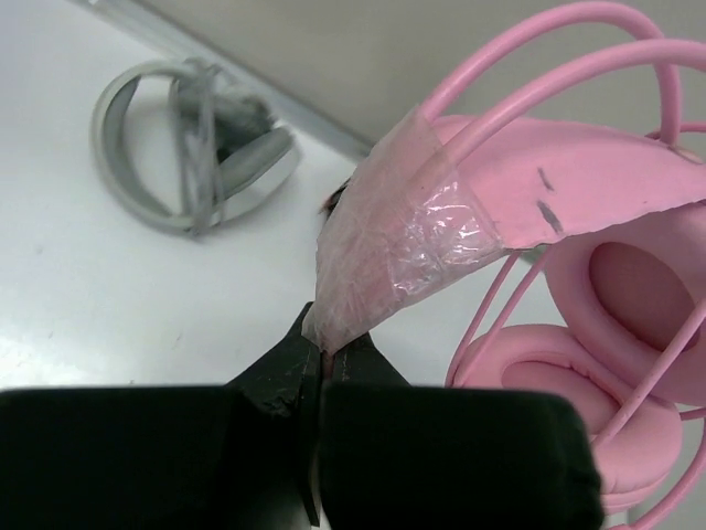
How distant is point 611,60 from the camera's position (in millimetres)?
96

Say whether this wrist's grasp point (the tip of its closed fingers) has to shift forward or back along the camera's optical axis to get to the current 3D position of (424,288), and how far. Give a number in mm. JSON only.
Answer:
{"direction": "back", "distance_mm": 55}

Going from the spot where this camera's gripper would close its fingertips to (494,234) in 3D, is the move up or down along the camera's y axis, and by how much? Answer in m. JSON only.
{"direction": "up", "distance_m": 0.024}

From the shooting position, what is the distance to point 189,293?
0.465 m

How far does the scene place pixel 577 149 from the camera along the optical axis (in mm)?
113

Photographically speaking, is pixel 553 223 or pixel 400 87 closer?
pixel 553 223

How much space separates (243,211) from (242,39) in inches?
9.53

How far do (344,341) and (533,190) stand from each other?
0.190 ft

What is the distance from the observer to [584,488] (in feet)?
0.098

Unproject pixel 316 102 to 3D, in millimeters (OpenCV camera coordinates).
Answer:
(-52, -235, 610)

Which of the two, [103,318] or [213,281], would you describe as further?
[213,281]

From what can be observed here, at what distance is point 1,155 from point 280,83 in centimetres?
33.4

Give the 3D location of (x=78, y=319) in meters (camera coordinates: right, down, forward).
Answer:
(-0.260, 0.048, 0.407)

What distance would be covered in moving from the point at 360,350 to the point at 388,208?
0.033m

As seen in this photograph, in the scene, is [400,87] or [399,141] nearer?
[399,141]

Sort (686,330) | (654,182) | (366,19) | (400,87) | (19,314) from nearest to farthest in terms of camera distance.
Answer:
(654,182) → (686,330) → (19,314) → (366,19) → (400,87)

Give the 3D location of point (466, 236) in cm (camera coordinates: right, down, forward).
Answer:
(2.4, -0.7, 9.3)

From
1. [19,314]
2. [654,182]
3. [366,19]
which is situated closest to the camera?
[654,182]

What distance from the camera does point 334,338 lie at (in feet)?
0.340

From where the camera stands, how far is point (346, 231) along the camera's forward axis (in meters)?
0.104

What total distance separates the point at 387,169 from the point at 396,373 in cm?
4.6

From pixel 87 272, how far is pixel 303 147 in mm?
311

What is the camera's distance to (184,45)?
544mm

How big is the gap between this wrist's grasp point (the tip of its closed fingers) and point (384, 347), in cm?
43.6

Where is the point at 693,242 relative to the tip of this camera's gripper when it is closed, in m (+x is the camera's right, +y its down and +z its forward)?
(0.128, -0.026, 0.004)

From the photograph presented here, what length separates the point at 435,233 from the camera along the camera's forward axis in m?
0.093

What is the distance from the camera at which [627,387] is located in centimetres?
20.2
